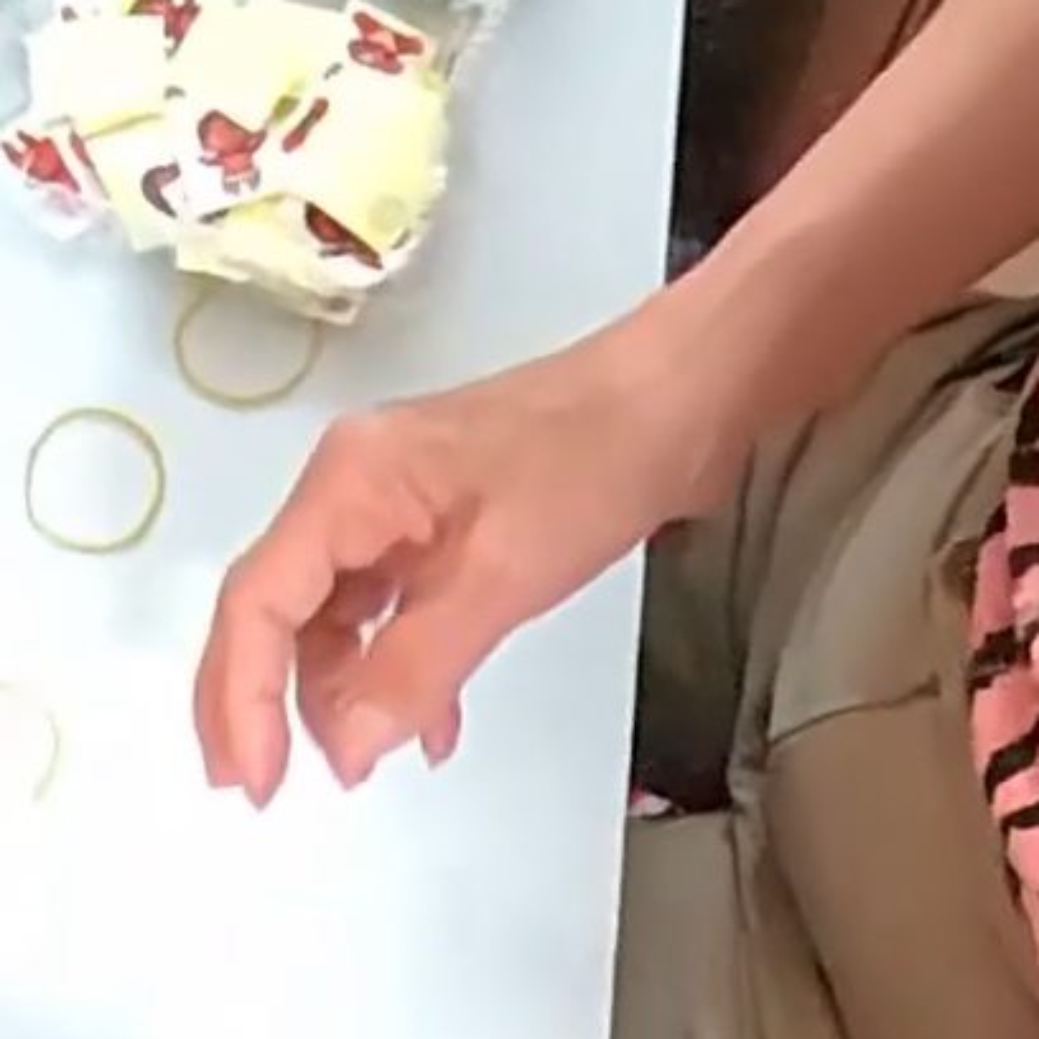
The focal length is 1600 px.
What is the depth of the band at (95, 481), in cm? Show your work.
Edge pixels: (95, 405), (95, 558)
True size ~ 4.5 cm
Apparent size = 558 - 405 = 153 px
Depth = focal length * true size / apparent size = 1600 * 4.5 / 153 = 47.1 cm
